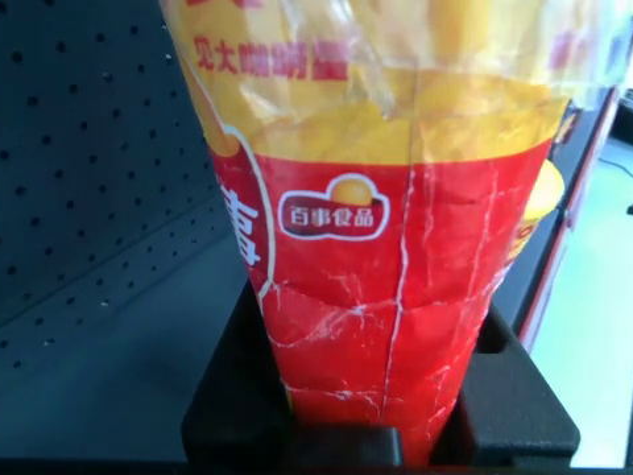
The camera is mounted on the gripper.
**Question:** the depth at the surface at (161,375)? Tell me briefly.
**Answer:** Estimated at 32.1 cm.

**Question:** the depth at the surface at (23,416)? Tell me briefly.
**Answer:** Estimated at 28.4 cm.

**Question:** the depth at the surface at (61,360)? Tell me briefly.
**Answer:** Estimated at 31.7 cm.

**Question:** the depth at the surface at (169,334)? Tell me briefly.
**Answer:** Estimated at 34.8 cm.

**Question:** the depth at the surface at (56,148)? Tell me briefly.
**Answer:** Estimated at 26.4 cm.

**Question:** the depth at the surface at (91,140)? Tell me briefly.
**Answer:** Estimated at 28.2 cm.

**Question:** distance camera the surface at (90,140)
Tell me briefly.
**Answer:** 28.1 cm from the camera.

